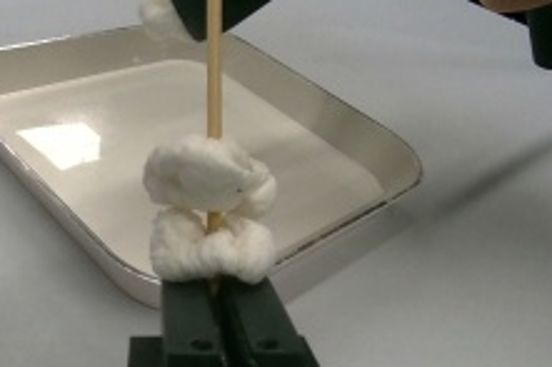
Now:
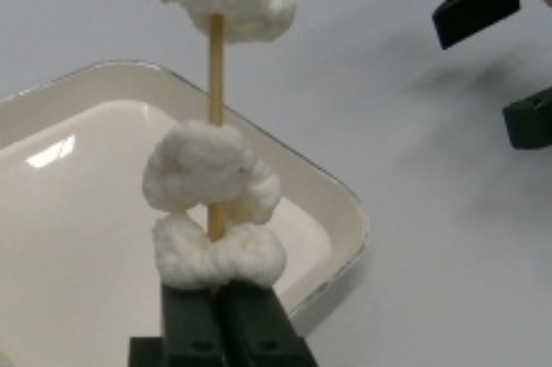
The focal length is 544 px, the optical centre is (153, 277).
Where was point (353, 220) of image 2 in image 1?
[404, 166]
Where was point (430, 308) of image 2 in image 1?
[476, 253]
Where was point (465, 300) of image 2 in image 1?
[509, 251]
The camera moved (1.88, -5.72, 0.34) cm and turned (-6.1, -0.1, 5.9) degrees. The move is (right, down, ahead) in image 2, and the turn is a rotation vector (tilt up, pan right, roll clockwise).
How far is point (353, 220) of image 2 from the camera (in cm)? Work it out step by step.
Match in image 1: (404, 166)
Lens distortion: small
Without the rotation = (404, 166) rotated by (6.1, 0.1, -5.9) degrees = (397, 78)
Disparity in y = 78 − 220 = -142 px
Pixels from centre = 78 − 277 = -199 px
Depth = (focal length × move down − pixels from centre × move ahead) ÷ disparity = (544 × (-5.72) − (-199) × 0.34) ÷ (-142) = (-3111.68 − (-67.66)) ÷ (-142) = -3044.02 ÷ (-142) = 21.4 cm
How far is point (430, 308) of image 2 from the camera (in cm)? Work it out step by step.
Match in image 1: (476, 253)
Lens distortion: small
Without the rotation = (476, 253) rotated by (6.1, 0.1, -5.9) degrees = (474, 161)
Disparity in y = 161 − 308 = -147 px
Pixels from centre = 161 − 277 = -116 px
Depth = (focal length × move down − pixels from centre × move ahead) ÷ disparity = (544 × (-5.72) − (-116) × 0.34) ÷ (-147) = (-3111.68 − (-39.44)) ÷ (-147) = -3072.24 ÷ (-147) = 20.9 cm
